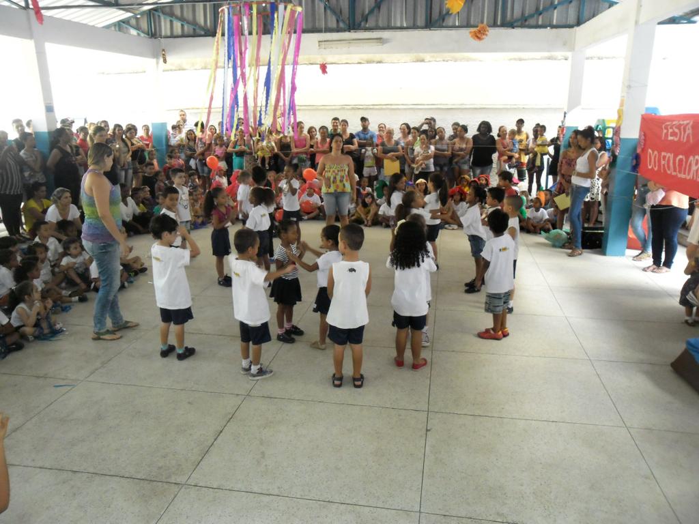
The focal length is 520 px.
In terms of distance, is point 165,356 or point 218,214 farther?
point 218,214

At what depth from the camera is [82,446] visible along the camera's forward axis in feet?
10.3

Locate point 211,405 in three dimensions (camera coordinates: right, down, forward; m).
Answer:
(-0.94, 0.98, 3.57)

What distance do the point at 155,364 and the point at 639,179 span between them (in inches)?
248

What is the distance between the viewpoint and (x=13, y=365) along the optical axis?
417cm

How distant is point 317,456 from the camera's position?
3033 millimetres

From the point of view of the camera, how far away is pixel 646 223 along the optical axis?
7.45 meters

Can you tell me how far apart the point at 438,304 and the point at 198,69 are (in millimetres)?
11569

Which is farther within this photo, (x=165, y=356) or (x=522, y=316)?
(x=522, y=316)

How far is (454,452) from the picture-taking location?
121 inches

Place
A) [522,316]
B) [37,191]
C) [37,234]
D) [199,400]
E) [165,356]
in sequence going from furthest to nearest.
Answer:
[37,191] > [37,234] > [522,316] > [165,356] > [199,400]

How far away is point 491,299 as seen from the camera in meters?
4.41

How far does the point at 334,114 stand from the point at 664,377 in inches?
462

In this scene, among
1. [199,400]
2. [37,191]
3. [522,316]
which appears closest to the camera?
[199,400]

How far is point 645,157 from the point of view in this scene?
6523 mm

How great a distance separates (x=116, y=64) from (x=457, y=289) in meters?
13.8

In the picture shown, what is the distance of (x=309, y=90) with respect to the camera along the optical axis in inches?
552

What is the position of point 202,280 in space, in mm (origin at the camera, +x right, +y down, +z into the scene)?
(-1755, 224, 6254)

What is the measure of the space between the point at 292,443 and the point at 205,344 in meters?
1.69

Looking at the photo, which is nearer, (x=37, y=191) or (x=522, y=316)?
(x=522, y=316)

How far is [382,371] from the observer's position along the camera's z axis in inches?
159

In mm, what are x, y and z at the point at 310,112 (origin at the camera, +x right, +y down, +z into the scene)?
(-1070, -4068, 14297)

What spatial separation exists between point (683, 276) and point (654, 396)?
130 inches
